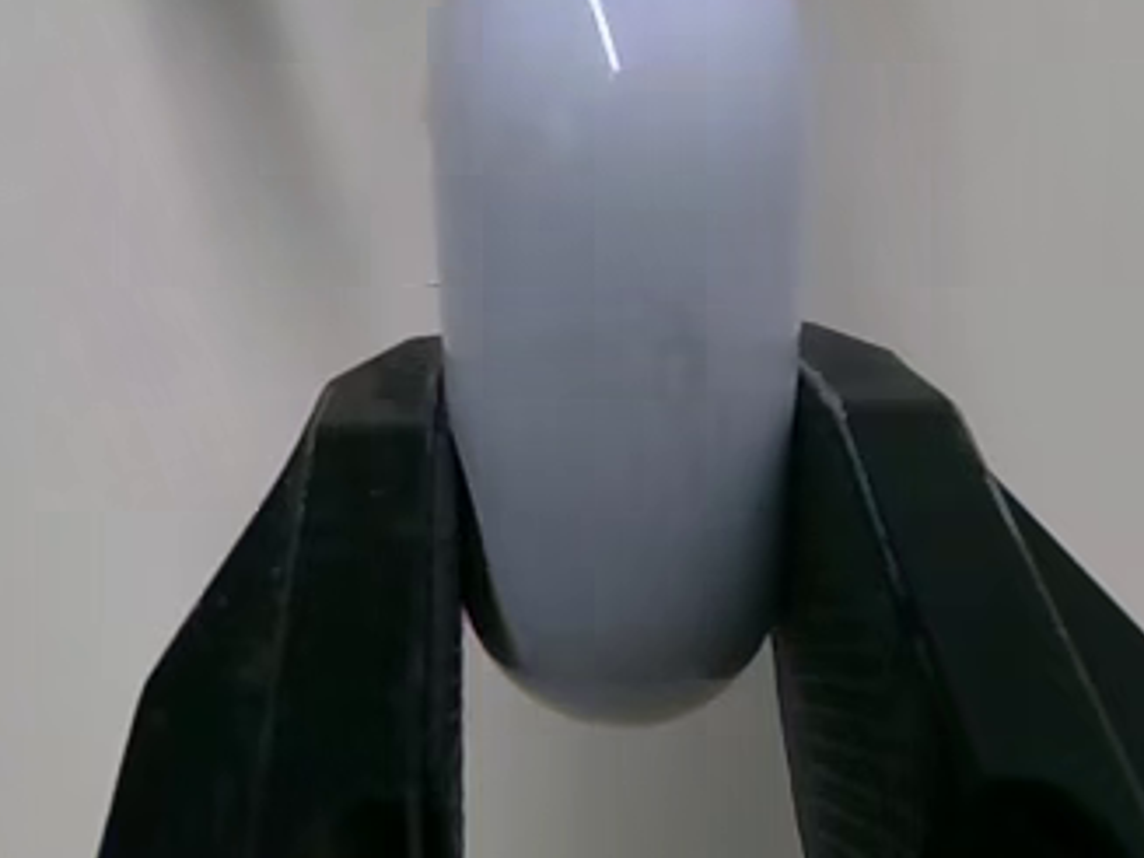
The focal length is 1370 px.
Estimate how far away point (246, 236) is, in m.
0.183
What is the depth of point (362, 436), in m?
0.075
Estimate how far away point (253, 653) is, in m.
0.064
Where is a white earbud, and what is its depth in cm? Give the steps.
Pixel: (617, 40)
Opposite edges: (442, 292), (795, 292)
Apparent span = 795 - 442 = 353 px
Actual span ≈ 1.9 cm
Depth = focal length * actual span / apparent span = 1370 * 1.9 / 353 = 7.4 cm
